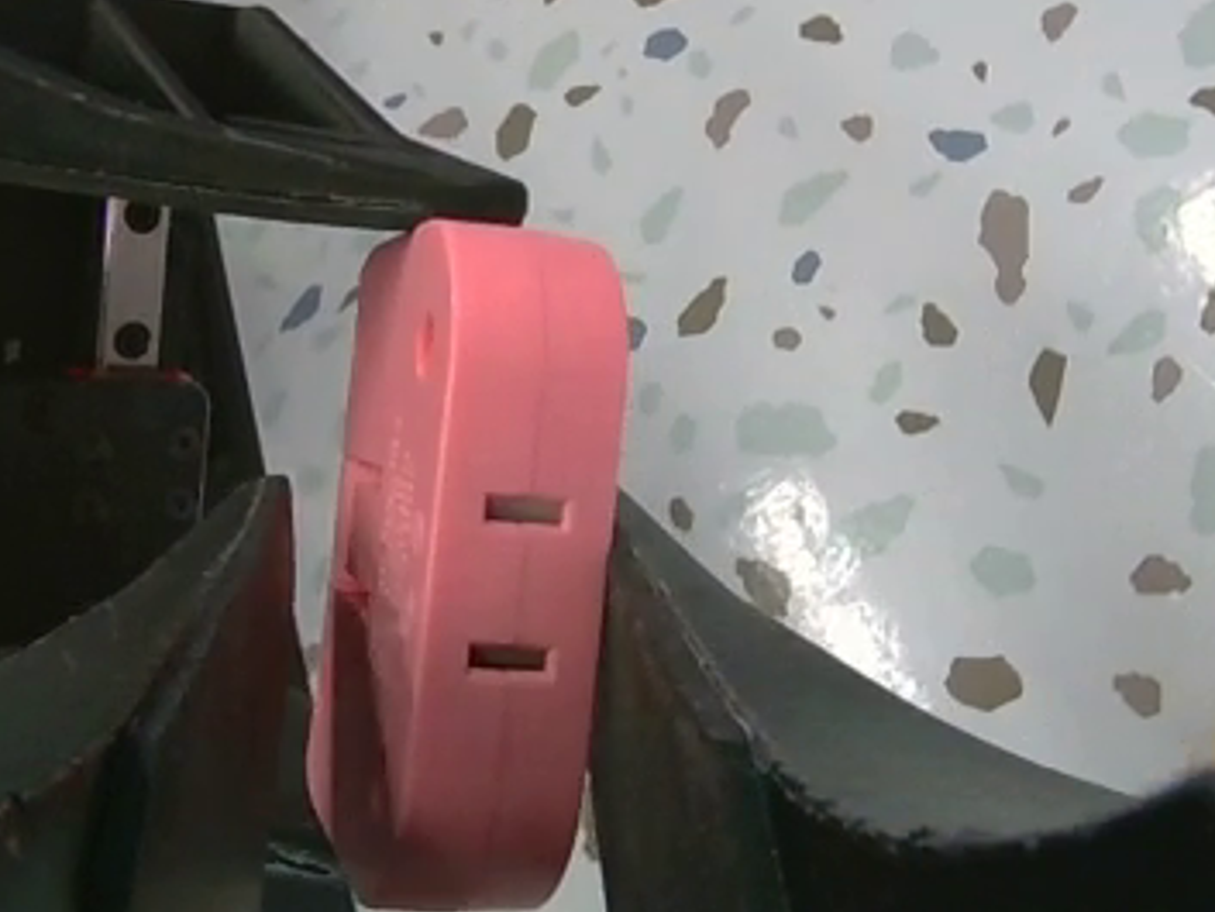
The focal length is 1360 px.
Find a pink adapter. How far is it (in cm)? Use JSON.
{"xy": [449, 748], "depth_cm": 11.4}
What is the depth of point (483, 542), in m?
0.115
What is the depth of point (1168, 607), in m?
0.274
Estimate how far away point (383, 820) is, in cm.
11.8
